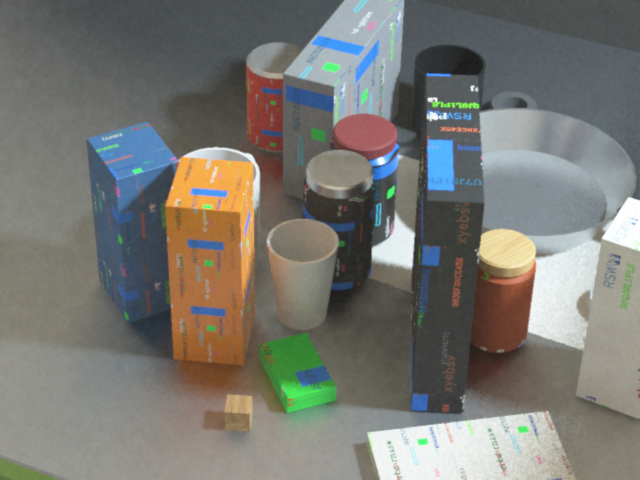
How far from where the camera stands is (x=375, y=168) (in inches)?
65.07

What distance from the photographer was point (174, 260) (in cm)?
150.2

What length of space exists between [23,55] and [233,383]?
65.9 cm

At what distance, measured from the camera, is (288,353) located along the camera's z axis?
61.56 inches

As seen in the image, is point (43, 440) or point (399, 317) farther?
point (399, 317)

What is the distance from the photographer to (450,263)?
1.41m

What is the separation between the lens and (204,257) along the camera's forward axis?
1.50m

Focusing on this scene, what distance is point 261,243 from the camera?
1.73m

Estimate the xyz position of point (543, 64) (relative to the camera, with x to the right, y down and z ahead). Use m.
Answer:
(0.284, -0.223, 2.019)

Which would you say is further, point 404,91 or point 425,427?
point 404,91

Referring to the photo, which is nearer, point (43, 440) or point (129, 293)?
point (43, 440)

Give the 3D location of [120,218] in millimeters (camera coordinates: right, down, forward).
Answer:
(-193, -21, 1538)

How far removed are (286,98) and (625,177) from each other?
0.39 metres

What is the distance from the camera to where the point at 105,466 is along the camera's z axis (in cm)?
147.0

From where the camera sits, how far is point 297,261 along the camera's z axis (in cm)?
163.1

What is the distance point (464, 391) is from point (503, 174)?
390 mm

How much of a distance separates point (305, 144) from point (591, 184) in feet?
1.10
